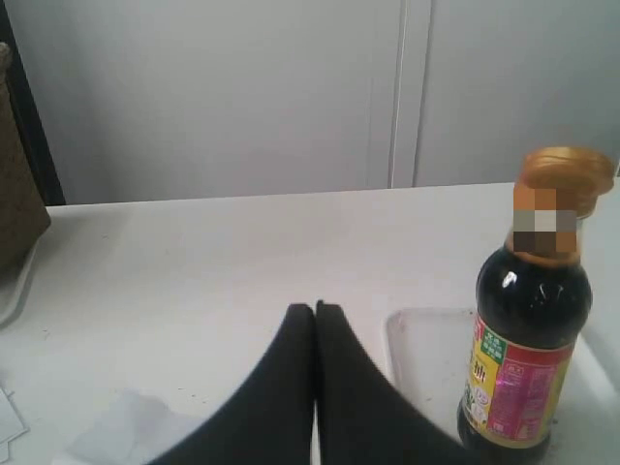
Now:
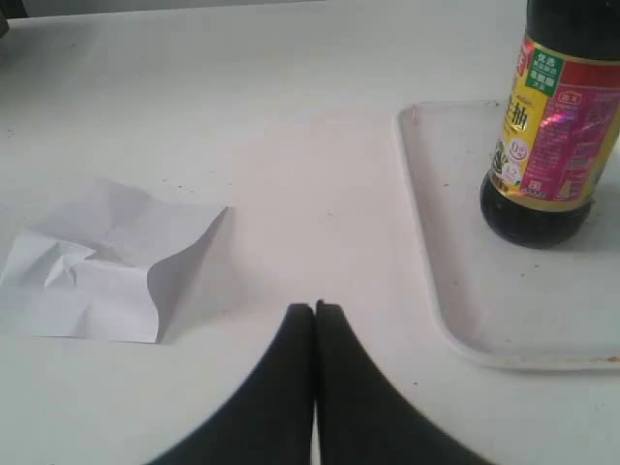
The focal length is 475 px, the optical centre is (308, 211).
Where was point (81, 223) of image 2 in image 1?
[107, 440]
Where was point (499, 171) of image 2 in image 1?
[469, 407]
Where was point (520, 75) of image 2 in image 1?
[477, 339]
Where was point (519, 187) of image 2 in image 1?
[486, 425]
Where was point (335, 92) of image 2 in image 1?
[332, 292]
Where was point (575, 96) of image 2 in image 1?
[519, 368]
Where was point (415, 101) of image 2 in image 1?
[400, 304]
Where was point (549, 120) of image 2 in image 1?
[502, 381]
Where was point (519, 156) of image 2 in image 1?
[483, 401]
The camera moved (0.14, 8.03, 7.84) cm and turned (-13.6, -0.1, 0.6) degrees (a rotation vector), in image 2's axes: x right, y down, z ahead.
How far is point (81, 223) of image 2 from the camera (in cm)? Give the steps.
In image 1: (107, 440)
Lens distortion: small
Without the rotation = (107, 440) rotated by (13.6, 0.1, -0.6) degrees = (125, 315)
Shift in y = 315 − 223 = 92 px
Pixels from centre = 315 − 211 = 104 px
Depth = (focal length × move down − pixels from centre × move ahead) / shift = (475 × 8.03 − 104 × 7.84) / 92 = (3814.25 − 815.36) / 92 = 2998.89 / 92 = 32.6 cm
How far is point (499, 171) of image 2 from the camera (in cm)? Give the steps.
In image 1: (469, 407)
Lens distortion: small
Without the rotation = (469, 407) rotated by (13.6, 0.1, -0.6) degrees = (461, 283)
Shift in y = 283 − 171 = 112 px
Pixels from centre = 283 − 211 = 72 px
Depth = (focal length × move down − pixels from centre × move ahead) / shift = (475 × 8.03 − 72 × 7.84) / 112 = (3814.25 − 564.48) / 112 = 3249.77 / 112 = 29.0 cm
